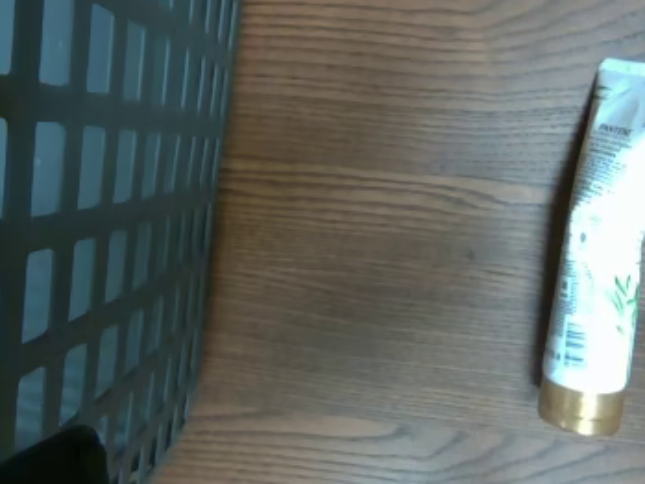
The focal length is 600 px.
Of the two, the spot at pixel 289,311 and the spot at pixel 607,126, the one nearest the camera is the spot at pixel 607,126.
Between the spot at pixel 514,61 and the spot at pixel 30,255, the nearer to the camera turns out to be the spot at pixel 30,255.
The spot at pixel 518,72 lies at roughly 34.3 cm from the camera.
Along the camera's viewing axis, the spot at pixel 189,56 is 28.5 cm out.
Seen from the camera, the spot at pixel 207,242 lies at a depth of 37.3 cm.
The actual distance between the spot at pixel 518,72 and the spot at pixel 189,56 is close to 18.5 cm.
